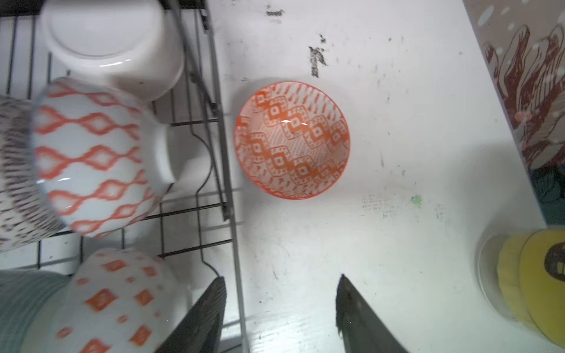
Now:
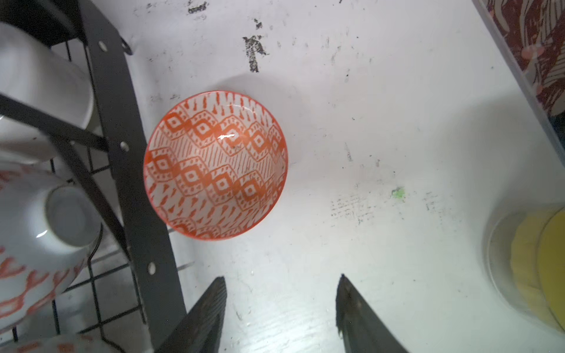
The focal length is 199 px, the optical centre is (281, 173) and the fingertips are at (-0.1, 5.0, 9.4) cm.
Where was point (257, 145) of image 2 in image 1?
[314, 135]
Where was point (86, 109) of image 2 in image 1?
[177, 71]
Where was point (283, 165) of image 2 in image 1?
[345, 152]
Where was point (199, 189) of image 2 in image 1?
[261, 160]
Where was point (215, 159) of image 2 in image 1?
[276, 139]
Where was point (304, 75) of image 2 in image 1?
[354, 89]
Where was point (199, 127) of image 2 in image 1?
[272, 108]
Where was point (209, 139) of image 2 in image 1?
[275, 121]
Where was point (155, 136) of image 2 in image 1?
[247, 105]
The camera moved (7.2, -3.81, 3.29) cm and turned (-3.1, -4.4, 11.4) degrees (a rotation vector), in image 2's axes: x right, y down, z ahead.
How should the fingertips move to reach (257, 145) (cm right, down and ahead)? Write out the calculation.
Same point in image 1: (314, 135)
Lens distortion: small
Without the rotation = (314, 135) rotated by (3.1, 4.4, -11.4) degrees = (321, 116)
Parallax in x = 321 - 257 = 64 px
Pixels from centre = 321 - 281 = 40 px
Depth = (focal length * move right - pixels from centre * move ahead) / parallax = (199 * 7.2 - 40 * 3.29) / 64 = (1432.8 - 131.6) / 64 = 1301.2 / 64 = 20.3 cm
Right of the camera: about -2.5 cm
Down from the camera: about -2.7 cm
From the fingertips = (right, down, depth) - fingertips = (-2.5, -2.7, 20.3) - (-0.1, 5.0, 9.4) = (-2.4, -7.7, 10.9) cm
Between the fingers? no
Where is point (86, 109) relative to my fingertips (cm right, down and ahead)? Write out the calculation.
Same point in image 1: (177, 71)
Lens distortion: small
Without the rotation = (177, 71) rotated by (3.1, 4.4, -11.4) degrees = (175, 83)
Parallax in x = 175 - 86 = 89 px
Pixels from centre = 175 - 281 = -106 px
Depth = (focal length * move right - pixels from centre * move ahead) / parallax = (199 * 7.2 - (-106) * 3.29) / 89 = (1432.8 - (-348.74)) / 89 = 1781.54 / 89 = 20.0 cm
Right of the camera: about -19.6 cm
Down from the camera: about -6.1 cm
From the fingertips = (right, down, depth) - fingertips = (-19.6, -6.1, 20.0) - (-0.1, 5.0, 9.4) = (-19.5, -11.1, 10.6) cm
Between the fingers? no
